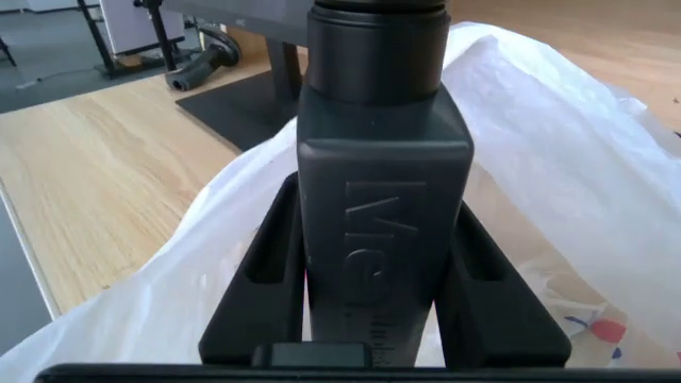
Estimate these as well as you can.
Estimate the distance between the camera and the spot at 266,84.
519 millimetres
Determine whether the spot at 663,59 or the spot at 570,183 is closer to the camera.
the spot at 570,183
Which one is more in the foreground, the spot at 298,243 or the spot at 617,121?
the spot at 298,243
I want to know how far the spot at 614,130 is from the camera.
138 millimetres
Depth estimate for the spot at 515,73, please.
157 millimetres
